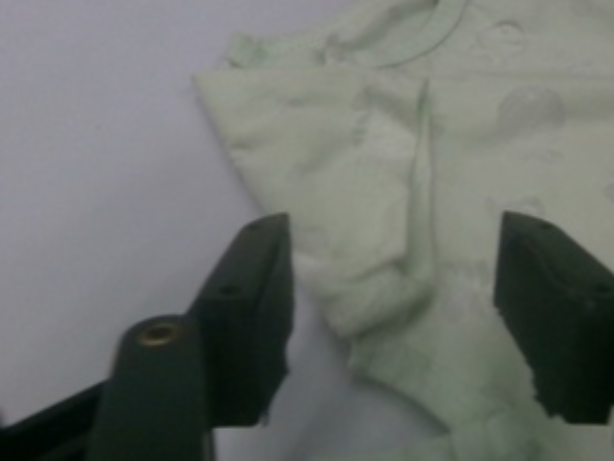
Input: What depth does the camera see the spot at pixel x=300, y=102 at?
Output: 15.7 centimeters
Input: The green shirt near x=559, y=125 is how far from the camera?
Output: 15.5 centimeters
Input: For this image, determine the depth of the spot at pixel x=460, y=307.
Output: 12.4 centimeters
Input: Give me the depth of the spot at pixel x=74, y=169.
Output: 16.6 centimeters
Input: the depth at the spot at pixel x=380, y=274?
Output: 11.6 centimeters
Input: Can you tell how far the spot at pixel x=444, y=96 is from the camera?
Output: 16.1 centimeters
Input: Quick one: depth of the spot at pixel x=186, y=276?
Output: 14.2 centimeters
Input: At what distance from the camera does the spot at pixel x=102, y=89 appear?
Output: 18.5 centimeters
